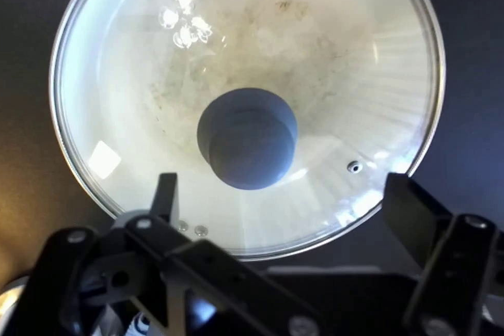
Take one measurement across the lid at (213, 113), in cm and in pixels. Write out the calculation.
True span ≈ 26.5 cm
Opposite edges: (51, 113), (440, 113)
Apparent span = 440 - 51 = 389 px
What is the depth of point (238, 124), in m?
0.224
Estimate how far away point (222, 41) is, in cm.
30.7
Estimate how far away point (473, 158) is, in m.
0.367
